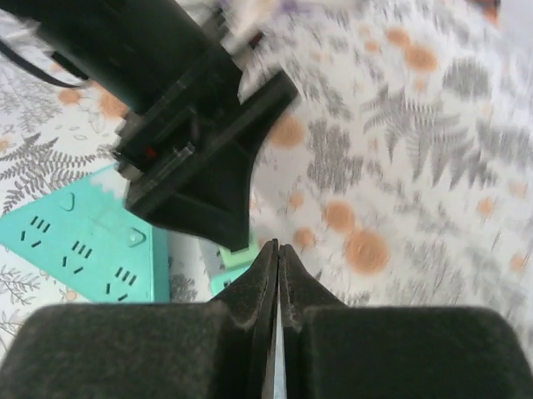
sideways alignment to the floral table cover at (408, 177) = 0.127 meters right
